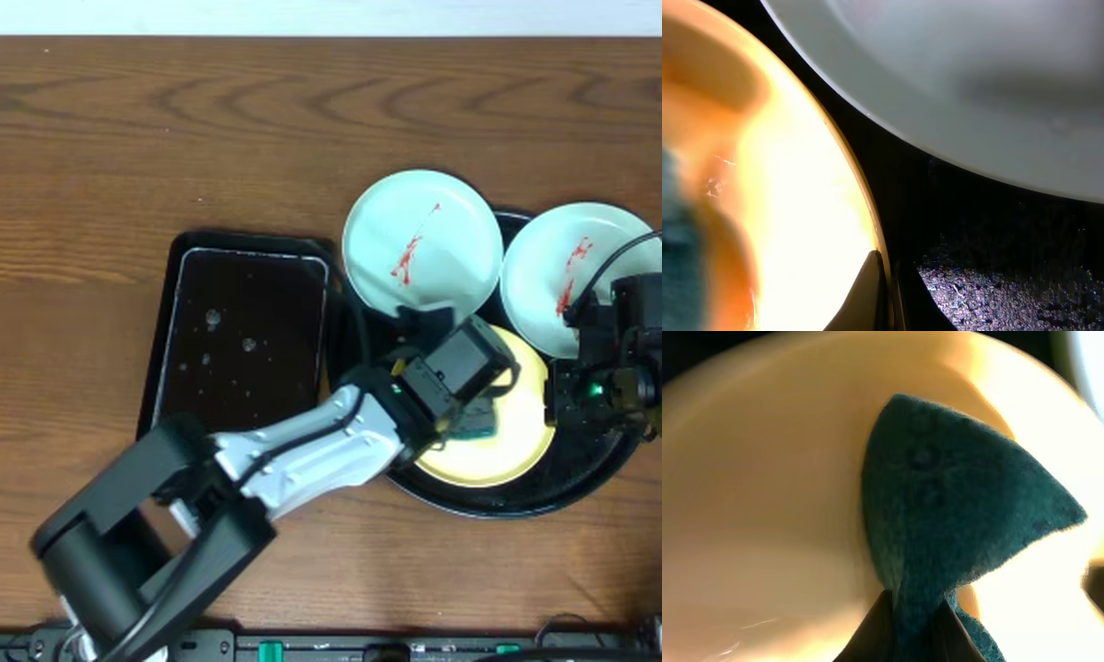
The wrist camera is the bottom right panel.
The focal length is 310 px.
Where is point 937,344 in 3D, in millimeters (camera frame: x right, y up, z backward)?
(17, 47, -96)

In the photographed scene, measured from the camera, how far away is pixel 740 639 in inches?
3.83

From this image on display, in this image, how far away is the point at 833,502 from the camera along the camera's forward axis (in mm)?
103

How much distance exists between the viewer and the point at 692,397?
0.277ft

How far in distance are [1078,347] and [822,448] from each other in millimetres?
103

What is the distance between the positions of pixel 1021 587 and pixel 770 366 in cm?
12.0

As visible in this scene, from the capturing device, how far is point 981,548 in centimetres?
8.7

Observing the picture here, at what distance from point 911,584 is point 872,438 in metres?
0.048

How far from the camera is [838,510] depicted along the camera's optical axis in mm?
103

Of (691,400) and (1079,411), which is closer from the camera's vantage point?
(691,400)

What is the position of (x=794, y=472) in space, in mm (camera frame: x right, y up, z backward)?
(-26, 7, -97)

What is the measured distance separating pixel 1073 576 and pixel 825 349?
134mm

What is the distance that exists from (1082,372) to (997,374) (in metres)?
0.038

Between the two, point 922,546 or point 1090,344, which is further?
point 1090,344

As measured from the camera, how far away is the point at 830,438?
99 millimetres

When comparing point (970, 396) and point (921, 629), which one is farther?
point (970, 396)

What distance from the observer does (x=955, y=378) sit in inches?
4.12

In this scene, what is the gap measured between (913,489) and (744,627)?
2.62 inches

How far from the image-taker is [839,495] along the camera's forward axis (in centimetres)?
10.3

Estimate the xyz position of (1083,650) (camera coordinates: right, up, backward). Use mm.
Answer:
(91, -70, -133)

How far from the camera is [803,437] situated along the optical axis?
96 mm
